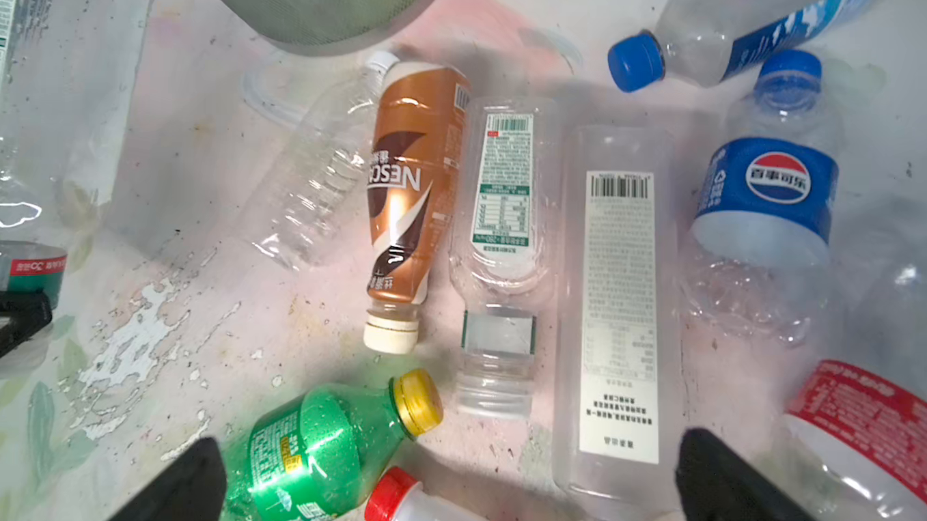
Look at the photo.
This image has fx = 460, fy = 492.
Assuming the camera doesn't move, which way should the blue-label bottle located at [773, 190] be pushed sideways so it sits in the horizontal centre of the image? left
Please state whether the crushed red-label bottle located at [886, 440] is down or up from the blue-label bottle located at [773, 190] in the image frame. down
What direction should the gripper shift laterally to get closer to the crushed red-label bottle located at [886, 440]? right
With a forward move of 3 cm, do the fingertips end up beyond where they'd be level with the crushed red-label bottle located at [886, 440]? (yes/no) no
